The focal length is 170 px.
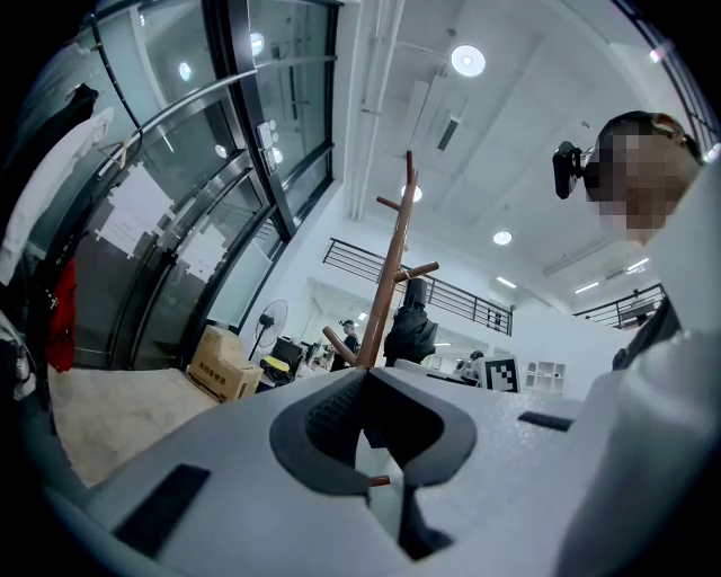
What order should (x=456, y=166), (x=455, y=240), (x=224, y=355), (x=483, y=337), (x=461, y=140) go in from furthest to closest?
(x=455, y=240) → (x=483, y=337) → (x=456, y=166) → (x=461, y=140) → (x=224, y=355)

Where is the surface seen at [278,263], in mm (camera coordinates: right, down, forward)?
(-1479, -417, 2821)

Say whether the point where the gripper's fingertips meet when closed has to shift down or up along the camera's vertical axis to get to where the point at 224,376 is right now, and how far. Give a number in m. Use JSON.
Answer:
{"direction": "down", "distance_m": 0.862}

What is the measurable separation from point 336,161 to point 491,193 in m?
3.836

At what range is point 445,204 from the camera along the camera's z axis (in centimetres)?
419.3

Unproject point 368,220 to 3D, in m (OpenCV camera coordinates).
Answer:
(0.203, -2.037, 5.005)

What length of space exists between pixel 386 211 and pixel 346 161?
2.160m

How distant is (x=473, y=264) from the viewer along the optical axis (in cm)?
505.7

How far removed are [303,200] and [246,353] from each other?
9.954ft

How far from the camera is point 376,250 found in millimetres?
4654

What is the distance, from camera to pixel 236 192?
1440 millimetres

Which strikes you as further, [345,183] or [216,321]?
[345,183]

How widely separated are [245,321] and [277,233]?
160.3cm

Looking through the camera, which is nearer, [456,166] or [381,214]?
[456,166]

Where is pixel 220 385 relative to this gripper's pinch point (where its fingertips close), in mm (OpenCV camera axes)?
(-1448, 957, 1168)

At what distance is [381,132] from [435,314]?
14.782ft

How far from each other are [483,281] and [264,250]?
610.5 cm

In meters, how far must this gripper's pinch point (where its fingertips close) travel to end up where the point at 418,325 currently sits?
0.163

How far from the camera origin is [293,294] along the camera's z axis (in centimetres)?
344.5

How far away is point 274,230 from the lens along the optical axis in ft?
8.624

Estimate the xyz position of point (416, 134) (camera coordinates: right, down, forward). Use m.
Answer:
(1.091, -3.084, 2.675)

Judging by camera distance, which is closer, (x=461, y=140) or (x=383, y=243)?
(x=461, y=140)

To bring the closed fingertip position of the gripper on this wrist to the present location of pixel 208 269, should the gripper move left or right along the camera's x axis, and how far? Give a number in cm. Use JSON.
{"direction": "left", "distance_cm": 168.8}

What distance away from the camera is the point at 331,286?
4088 millimetres

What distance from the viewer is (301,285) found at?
371.1 centimetres

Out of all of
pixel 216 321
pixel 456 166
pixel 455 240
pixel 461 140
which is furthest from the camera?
pixel 455 240

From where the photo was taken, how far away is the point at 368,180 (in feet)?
14.111
